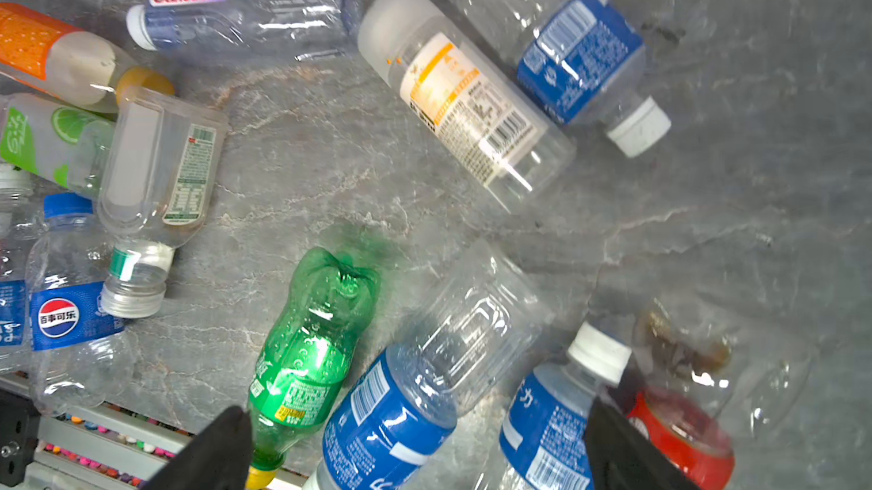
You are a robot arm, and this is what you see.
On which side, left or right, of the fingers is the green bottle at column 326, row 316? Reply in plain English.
Should be left.
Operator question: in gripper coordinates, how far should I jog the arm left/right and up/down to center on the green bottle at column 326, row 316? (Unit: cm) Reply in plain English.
You'd move 5.7 cm left and 8.5 cm down.
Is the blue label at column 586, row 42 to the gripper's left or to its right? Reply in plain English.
Right, that's it.
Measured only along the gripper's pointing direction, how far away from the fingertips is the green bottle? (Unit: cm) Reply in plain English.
That'd be 13.3 cm.
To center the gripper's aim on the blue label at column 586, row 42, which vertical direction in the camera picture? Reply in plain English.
Go up.
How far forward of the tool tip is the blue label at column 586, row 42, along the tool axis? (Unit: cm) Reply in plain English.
16.9 cm ahead.
